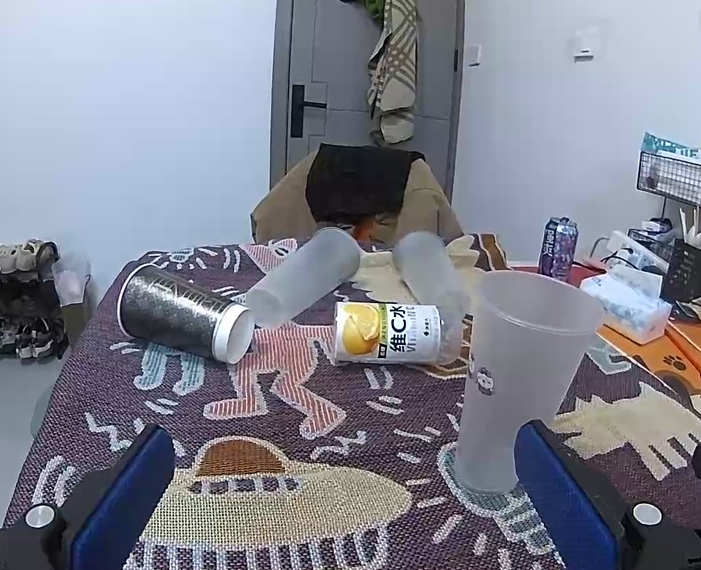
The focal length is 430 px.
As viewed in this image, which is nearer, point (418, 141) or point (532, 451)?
point (532, 451)

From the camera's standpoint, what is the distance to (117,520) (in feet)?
0.236

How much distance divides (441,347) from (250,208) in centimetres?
160.5

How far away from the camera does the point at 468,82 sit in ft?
5.976

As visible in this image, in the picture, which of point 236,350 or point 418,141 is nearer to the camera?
point 236,350

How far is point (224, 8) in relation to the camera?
4.912 feet

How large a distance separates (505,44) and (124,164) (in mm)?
1695

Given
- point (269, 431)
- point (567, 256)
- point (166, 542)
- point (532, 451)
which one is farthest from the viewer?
point (567, 256)

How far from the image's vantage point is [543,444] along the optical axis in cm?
9.4

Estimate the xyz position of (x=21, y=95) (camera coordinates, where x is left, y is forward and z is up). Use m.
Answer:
(1.441, 1.336, 0.864)

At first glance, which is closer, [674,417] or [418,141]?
[674,417]

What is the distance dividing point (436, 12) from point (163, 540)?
2.164 meters

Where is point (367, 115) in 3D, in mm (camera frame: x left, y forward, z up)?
(-77, 1838, 768)

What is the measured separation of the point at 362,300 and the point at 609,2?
125.6 centimetres

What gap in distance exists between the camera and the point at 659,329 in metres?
0.532

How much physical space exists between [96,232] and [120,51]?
0.820 meters

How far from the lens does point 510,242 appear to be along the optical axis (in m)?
1.654

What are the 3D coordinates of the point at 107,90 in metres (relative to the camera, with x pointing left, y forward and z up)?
(1.027, 1.482, 0.846)

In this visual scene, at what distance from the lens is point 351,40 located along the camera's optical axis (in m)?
1.687

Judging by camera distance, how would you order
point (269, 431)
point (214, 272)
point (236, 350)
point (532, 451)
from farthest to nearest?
1. point (214, 272)
2. point (236, 350)
3. point (269, 431)
4. point (532, 451)

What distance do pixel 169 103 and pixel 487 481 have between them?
1825mm

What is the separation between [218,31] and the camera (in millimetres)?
1533

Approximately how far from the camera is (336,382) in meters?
0.410
